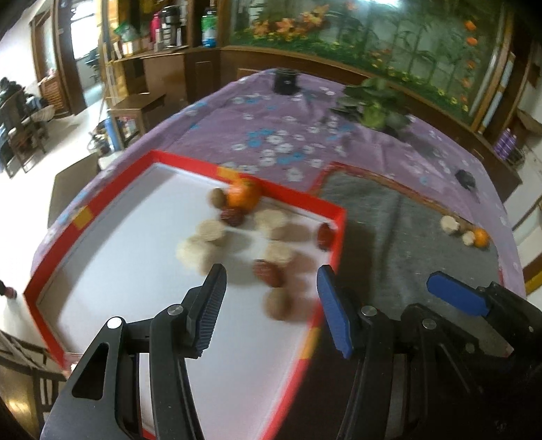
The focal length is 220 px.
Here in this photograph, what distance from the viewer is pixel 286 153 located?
12.07 inches

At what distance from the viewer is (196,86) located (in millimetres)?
1204

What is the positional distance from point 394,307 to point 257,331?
135mm

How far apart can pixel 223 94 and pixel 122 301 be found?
1.428ft

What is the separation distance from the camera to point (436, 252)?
0.728ft

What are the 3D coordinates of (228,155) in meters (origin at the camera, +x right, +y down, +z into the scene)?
(-0.061, -0.092, 0.292)

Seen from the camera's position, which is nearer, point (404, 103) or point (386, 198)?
point (386, 198)

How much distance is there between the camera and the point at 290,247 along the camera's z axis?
19.9cm

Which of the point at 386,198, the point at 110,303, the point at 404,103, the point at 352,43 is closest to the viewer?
the point at 110,303

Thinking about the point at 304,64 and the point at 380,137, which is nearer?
the point at 380,137

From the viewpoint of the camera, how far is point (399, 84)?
0.925 meters

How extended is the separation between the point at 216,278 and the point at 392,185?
11.08 inches

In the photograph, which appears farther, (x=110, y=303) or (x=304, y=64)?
(x=304, y=64)

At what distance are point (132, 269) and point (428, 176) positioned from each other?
46.4 cm

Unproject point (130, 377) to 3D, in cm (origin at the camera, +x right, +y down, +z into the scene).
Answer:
(-4.8, 5.4, 4.6)

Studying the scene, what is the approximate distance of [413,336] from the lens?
6.0cm

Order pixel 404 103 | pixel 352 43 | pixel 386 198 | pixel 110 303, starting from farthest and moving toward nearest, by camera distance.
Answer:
pixel 352 43 > pixel 404 103 > pixel 386 198 > pixel 110 303

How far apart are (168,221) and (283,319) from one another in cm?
14.6

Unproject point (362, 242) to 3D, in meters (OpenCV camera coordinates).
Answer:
(0.100, 0.025, 0.218)

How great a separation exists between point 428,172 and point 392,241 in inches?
8.46

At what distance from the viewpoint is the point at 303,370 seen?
11.4 centimetres

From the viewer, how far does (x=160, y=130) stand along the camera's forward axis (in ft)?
0.987

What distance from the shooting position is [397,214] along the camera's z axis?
0.249 meters
